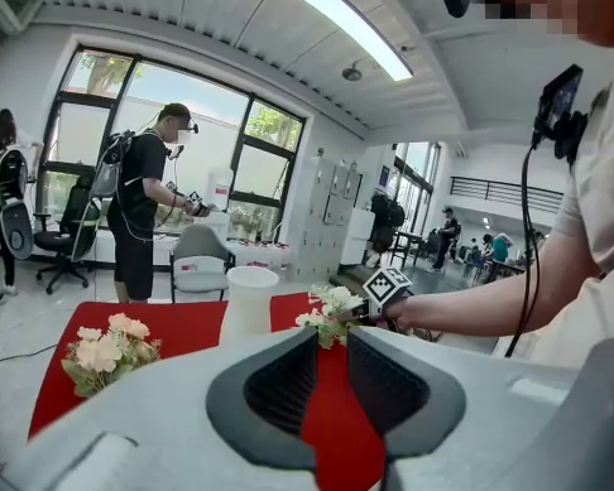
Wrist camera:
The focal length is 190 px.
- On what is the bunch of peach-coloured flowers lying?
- On the red surface
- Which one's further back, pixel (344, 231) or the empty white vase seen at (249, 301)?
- pixel (344, 231)
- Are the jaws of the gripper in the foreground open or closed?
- The jaws of the gripper are open.
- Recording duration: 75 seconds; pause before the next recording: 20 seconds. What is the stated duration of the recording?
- The stated duration of the recording is 75 seconds.
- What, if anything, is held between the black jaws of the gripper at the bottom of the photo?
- Nothing
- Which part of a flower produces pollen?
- The anther
